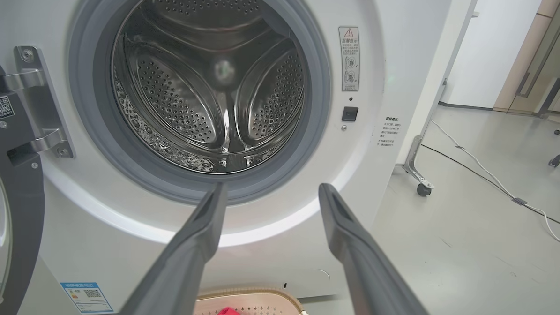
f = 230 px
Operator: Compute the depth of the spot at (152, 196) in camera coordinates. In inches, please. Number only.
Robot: 13.8
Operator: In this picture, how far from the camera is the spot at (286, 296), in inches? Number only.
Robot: 16.9
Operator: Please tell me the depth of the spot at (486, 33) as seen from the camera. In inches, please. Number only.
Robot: 93.3
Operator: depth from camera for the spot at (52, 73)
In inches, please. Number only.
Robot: 10.0
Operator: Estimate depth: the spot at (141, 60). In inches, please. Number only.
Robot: 12.7
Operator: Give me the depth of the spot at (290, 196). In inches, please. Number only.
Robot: 15.0
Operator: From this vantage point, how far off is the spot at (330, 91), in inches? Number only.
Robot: 12.0
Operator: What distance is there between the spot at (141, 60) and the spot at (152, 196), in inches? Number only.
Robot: 7.9
